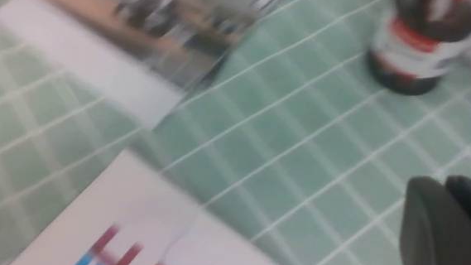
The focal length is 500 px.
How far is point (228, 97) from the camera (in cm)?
48.1
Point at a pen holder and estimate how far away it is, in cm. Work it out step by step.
Position in the image: (411, 52)
Edge pixels: (394, 2), (459, 54)
Apparent size = sqrt((459 - 394)**2 + (54 - 2)**2) = 83 px
Actual size ~ 7.9 cm
Depth = focal length * actual size / apparent size = 500 * 7.9 / 83 = 47.6 cm
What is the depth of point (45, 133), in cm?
44.2
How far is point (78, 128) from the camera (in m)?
0.447
